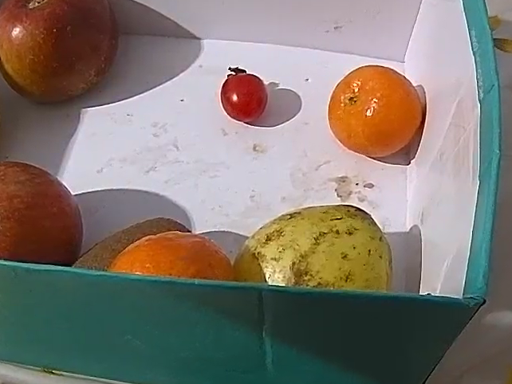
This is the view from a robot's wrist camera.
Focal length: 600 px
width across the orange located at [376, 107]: 0.044 m
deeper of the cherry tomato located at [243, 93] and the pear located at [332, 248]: the cherry tomato
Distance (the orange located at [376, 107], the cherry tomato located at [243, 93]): 0.069 m
